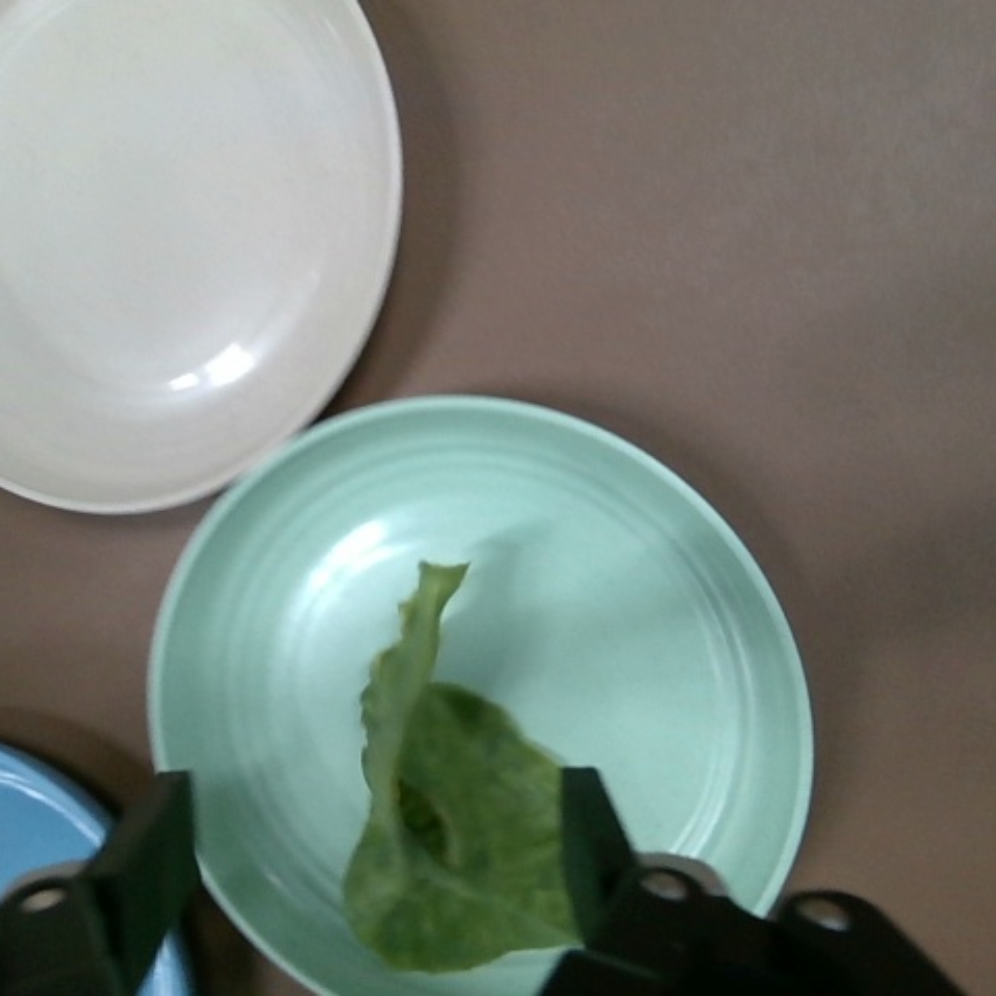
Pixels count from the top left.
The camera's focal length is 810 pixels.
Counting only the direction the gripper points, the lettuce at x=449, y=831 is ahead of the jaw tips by 5 cm.
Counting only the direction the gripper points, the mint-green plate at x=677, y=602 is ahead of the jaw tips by 6 cm.
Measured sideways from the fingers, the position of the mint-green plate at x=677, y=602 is 8 cm to the right.
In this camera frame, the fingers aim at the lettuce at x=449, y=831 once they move down.
